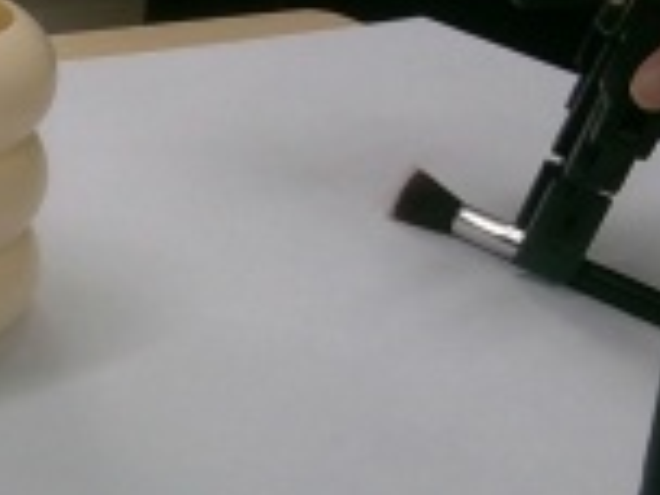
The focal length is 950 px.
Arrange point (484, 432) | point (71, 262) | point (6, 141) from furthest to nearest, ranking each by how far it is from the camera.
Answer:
point (71, 262) > point (484, 432) > point (6, 141)

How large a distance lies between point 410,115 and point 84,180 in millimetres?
225

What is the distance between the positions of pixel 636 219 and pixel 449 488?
9.93 inches

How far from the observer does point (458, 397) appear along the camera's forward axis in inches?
12.75

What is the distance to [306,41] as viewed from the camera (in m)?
0.671

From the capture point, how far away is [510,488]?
28.7 centimetres

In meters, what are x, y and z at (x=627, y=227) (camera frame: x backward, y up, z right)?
(-0.481, 0.008, 0.132)

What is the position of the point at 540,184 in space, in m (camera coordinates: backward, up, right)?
(-0.411, 0.024, 0.081)

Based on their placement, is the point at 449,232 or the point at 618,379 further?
the point at 449,232

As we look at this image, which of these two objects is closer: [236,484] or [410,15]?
[236,484]

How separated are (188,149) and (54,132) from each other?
6.6cm

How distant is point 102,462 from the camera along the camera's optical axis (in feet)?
0.824

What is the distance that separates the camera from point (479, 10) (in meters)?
1.373

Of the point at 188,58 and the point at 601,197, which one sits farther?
the point at 188,58

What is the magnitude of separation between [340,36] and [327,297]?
1.218ft

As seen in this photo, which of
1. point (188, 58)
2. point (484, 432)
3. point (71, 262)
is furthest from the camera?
point (188, 58)

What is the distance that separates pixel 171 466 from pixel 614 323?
0.670ft

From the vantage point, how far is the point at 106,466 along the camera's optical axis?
0.251 metres

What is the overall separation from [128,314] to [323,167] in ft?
0.582

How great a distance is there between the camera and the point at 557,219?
399mm

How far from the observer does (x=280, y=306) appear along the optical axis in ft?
1.142

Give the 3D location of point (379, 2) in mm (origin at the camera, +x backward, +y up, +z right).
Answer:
(-1507, 369, 64)

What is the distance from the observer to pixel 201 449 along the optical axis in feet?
0.877
